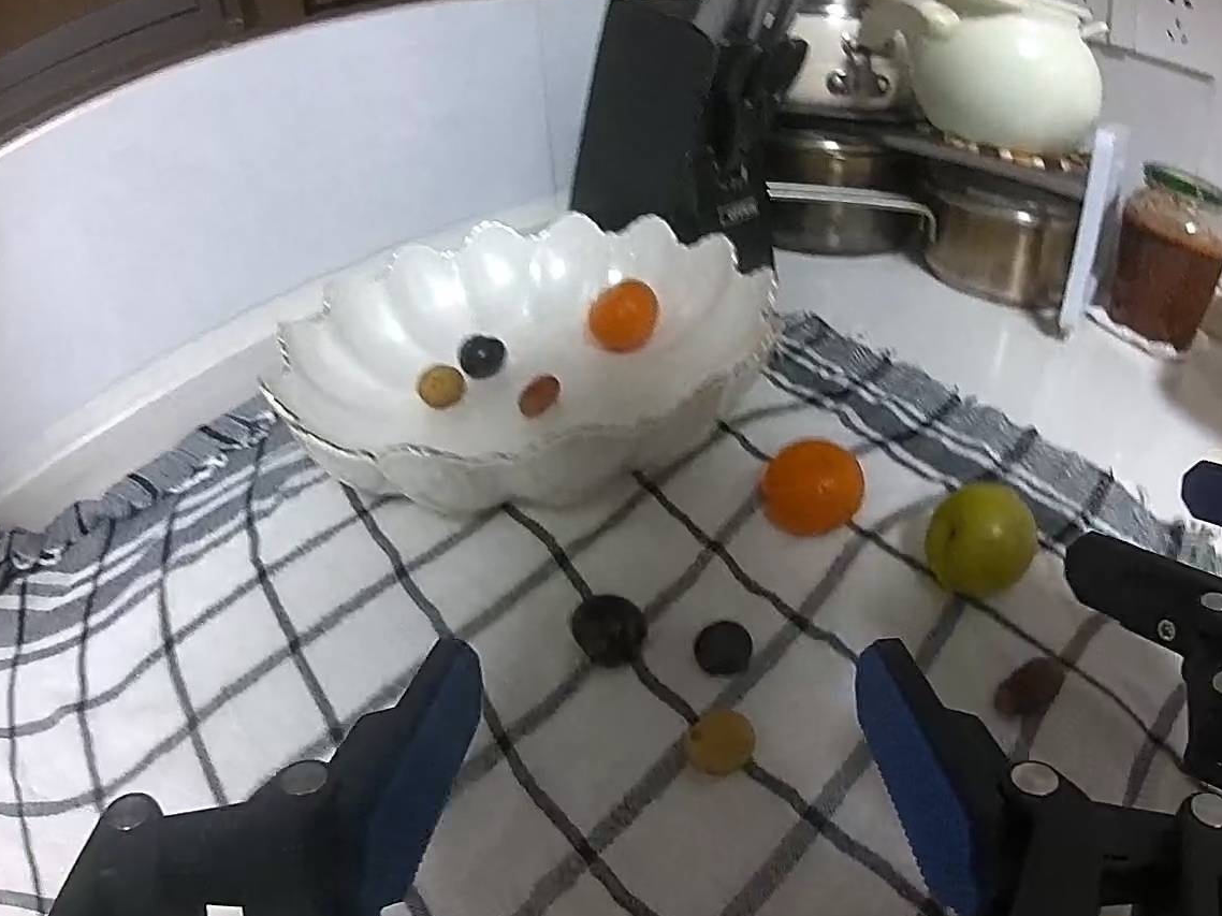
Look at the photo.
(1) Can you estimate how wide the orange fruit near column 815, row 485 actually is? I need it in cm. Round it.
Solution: About 5 cm
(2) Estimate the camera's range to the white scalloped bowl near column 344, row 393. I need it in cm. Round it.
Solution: About 36 cm
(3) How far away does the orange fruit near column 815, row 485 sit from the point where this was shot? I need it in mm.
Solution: About 281 mm
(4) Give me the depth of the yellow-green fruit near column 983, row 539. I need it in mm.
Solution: About 240 mm
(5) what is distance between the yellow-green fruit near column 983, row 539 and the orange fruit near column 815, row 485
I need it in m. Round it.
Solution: About 0.08 m
